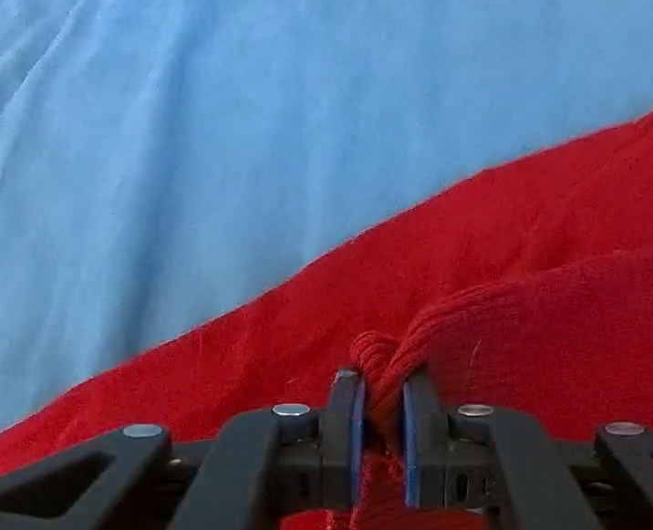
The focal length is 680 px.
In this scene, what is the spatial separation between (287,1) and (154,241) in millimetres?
150

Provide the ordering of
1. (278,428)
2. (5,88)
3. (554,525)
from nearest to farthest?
(554,525)
(278,428)
(5,88)

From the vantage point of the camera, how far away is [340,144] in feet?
0.86

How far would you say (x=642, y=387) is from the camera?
16.3cm

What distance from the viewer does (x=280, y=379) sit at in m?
0.20

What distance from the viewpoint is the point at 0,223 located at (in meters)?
0.27

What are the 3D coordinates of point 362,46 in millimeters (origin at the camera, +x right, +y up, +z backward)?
(15, 97, -293)

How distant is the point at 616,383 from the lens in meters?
0.16

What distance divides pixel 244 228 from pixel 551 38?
15.5 cm

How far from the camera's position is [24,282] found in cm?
24.8

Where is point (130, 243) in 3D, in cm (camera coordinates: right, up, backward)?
(-7.4, 0.8, -25.0)

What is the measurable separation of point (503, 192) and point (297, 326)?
84mm

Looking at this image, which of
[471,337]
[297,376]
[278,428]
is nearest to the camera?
[278,428]

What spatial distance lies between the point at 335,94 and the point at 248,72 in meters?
0.05

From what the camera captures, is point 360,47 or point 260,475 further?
point 360,47

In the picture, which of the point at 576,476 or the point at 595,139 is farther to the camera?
the point at 595,139

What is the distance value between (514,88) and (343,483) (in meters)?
0.20

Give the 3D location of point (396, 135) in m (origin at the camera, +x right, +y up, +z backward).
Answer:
(0.027, 0.050, -0.258)

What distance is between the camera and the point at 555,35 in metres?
0.28

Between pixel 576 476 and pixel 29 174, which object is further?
pixel 29 174

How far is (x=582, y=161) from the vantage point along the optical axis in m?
0.23

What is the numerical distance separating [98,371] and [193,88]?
141 millimetres

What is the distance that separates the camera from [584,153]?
231mm
